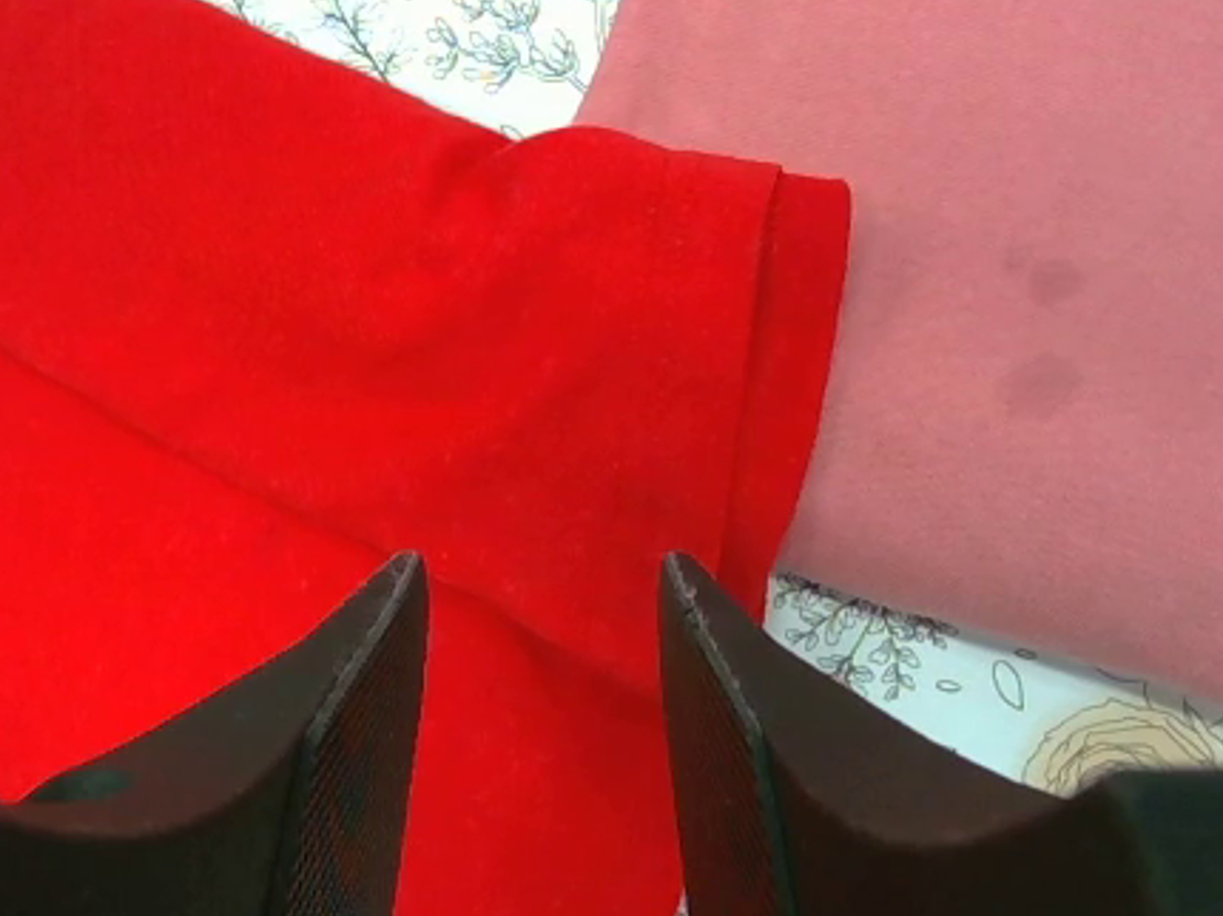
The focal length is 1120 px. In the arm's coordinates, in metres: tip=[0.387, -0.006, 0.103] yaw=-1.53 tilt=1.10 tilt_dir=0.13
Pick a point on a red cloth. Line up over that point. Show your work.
Red cloth: pixel (83, 322)
Where the gripper would land: (606, 612)
Offset right in the picture ≈ -0.128 m
Offset up in the picture ≈ 0.071 m
Picture right, in the arm's axes = (cos(yaw), sin(yaw)) = (cos(-1.53), sin(-1.53)) = (0.041, -0.999)
Picture up, in the arm's axes = (-sin(yaw), cos(yaw)) = (0.999, 0.041)
Move = offset right × picture right + offset up × picture up = -0.128 × (0.041, -0.999) + 0.071 × (0.999, 0.041) = (0.066, 0.131) m
Goal = tip + move = (0.387, -0.006) + (0.066, 0.131) = (0.453, 0.125) m
Distance to move = √(0.066² + 0.131²) = 0.147 m
Already lined up (within 0.02 m)? 0.147 ≥ 0.02, so no
